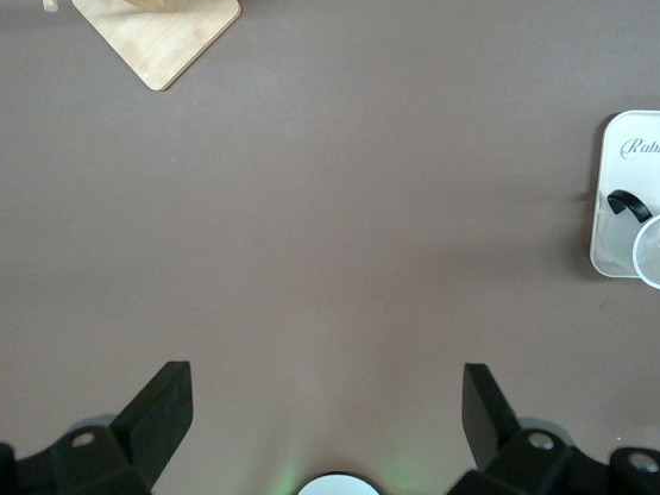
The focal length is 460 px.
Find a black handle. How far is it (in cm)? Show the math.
Pixel: (622, 200)
Endpoints: (608, 198), (651, 213)
Apparent span = √((651 - 608)² + (213 - 198)²) = 46 px
Physical span ≈ 5.2 cm
Depth = focal length × physical span / apparent span = 460 × 5.2 / 46 = 52.0 cm
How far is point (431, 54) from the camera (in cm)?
58.6
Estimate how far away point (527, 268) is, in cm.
63.3
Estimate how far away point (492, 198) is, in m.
0.617
